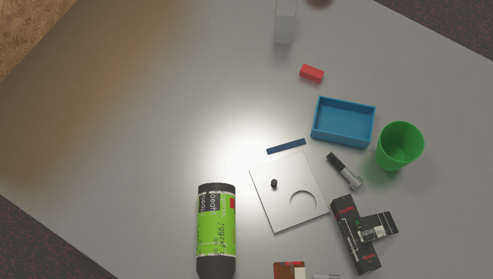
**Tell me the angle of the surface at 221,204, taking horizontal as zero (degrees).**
18

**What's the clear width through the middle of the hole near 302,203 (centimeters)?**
5

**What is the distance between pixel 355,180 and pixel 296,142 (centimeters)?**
13

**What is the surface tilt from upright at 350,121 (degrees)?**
90

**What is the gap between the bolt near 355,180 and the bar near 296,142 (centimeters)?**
5

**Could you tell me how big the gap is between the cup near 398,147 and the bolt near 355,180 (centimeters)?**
4

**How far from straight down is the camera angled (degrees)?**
21

